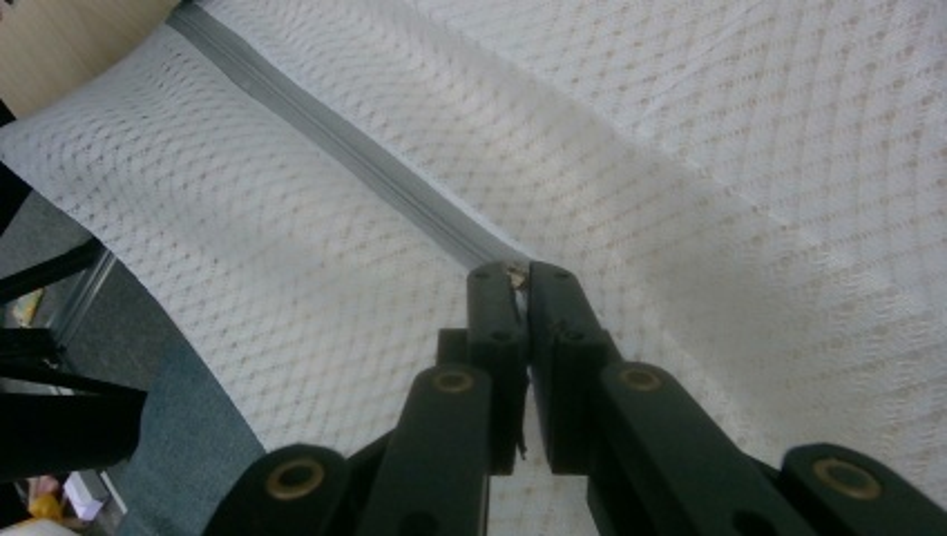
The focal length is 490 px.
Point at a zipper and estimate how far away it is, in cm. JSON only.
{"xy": [461, 235], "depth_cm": 15.5}
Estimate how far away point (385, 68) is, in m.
0.175
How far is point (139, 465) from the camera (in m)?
0.265
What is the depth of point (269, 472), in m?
0.056
